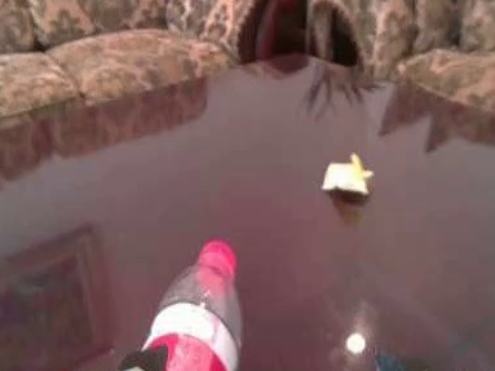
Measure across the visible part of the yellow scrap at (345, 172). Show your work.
Actual size: about 6.1 cm
Opposite edges: (327, 171), (371, 175)
Size in pixels = sqrt((371 - 327)^2 + (175 - 171)^2) = 44 px
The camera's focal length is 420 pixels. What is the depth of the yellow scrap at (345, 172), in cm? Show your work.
Distance from the camera = focal length * actual size / size in pixels = 420 * 6.1 / 44 = 58.2 cm
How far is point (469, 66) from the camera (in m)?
1.17
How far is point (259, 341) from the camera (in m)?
0.37
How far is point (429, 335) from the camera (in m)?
0.37
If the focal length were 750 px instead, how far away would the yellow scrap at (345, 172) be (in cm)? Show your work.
Distance from the camera = focal length * actual size / size in pixels = 750 * 6.1 / 44 = 104.0 cm
